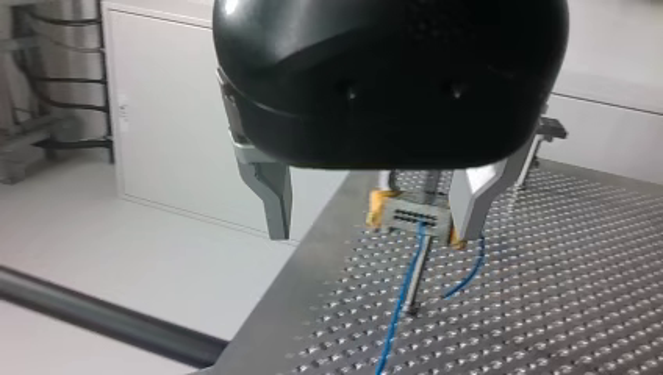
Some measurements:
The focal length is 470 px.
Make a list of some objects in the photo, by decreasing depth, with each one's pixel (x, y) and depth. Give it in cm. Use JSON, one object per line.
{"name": "metal rod", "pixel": [108, 121], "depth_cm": 195.1}
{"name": "black pipe", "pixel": [47, 144], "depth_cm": 194.1}
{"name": "black cable", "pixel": [77, 49], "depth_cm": 184.2}
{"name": "gray metal frame", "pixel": [13, 164], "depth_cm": 180.3}
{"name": "black cable", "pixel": [60, 22], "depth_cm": 177.7}
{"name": "black cable", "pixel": [19, 61], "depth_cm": 176.8}
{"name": "white cabinet", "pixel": [174, 150], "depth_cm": 167.4}
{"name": "white cabinet", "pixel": [619, 141], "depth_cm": 124.4}
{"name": "white cabinet", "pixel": [615, 52], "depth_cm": 123.7}
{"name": "metal rod", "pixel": [519, 183], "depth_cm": 74.1}
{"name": "metal rod", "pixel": [410, 307], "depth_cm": 44.8}
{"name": "black pipe", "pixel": [171, 341], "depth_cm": 41.8}

